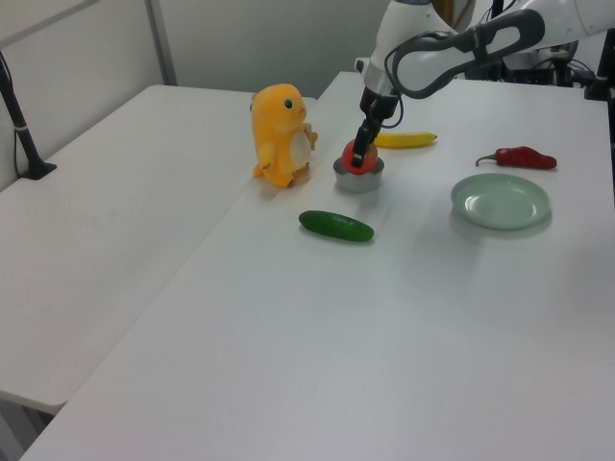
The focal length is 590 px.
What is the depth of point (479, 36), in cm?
95.9
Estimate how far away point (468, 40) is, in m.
0.968
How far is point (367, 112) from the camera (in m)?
1.208
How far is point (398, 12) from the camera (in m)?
1.078
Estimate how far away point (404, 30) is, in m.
1.087
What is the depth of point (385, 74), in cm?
114.2
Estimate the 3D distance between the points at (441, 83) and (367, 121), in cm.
22.8
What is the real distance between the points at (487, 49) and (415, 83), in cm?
13.0
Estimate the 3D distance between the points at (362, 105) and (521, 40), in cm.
36.0
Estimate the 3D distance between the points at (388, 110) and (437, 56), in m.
0.219
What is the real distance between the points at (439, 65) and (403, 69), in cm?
6.4
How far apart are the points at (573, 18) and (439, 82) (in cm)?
22.4
